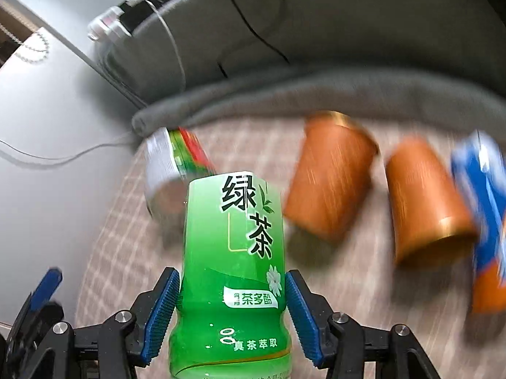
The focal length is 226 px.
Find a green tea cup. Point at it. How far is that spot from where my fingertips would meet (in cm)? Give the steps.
Where the fingertips would meet: at (231, 278), depth ≈ 12.9 cm
Green tea cup: at (233, 289), depth ≈ 9.6 cm
Forward = object depth - fingertip depth = 9.6 - 12.9 = -3.3 cm
Right of the fingertips ≈ 0.1 cm
Down from the fingertips ≈ -0.4 cm
Total distance = √(forward² + right² + down²) = √((-3.3)² + 0.1² + (-0.4)²) = 3.3 cm
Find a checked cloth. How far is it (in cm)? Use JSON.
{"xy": [126, 248], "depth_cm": 31.7}
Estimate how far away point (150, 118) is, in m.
0.383
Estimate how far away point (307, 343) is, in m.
0.074
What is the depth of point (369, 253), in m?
0.159
